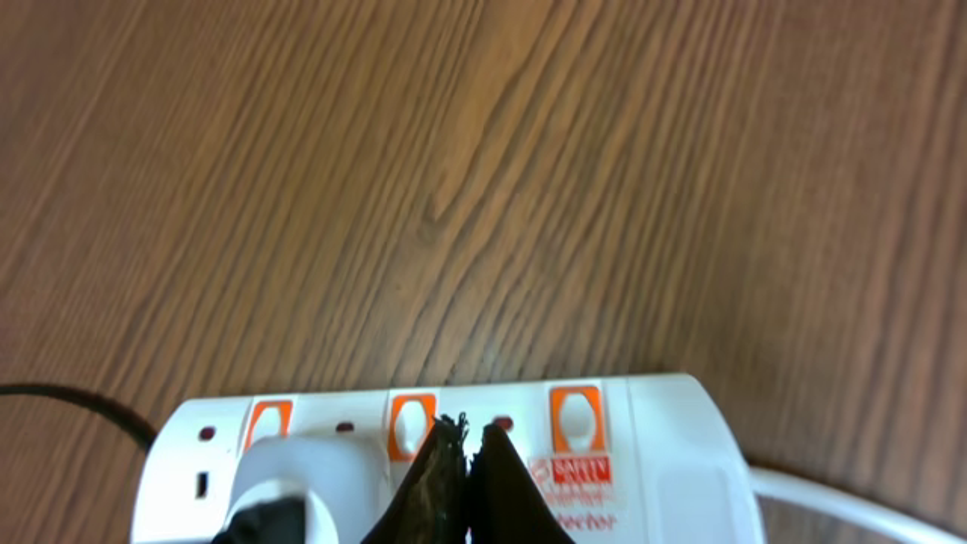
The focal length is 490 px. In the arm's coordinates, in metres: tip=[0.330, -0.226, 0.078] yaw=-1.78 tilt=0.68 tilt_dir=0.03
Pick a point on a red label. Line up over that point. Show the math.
Red label: at (576, 469)
Going straight down, the gripper lands at: (519, 423)
Offset right in the picture ≈ 0.018 m
Offset up in the picture ≈ -0.013 m
Picture right, in the arm's axes = (cos(yaw), sin(yaw)) = (cos(-1.78), sin(-1.78)) = (-0.208, -0.978)
Picture up, in the arm's axes = (-sin(yaw), cos(yaw)) = (0.978, -0.208)
Move = offset right · picture right + offset up · picture up = 0.018 · (-0.208, -0.978) + (-0.013) · (0.978, -0.208) = (-0.016, -0.015) m
Goal = tip + move = (0.330, -0.226) + (-0.016, -0.015) = (0.314, -0.241) m
Distance to move = √((-0.016)² + (-0.015)²) = 0.022 m
Lined up already (within 0.02 m)? 0.022 ≥ 0.02, so no
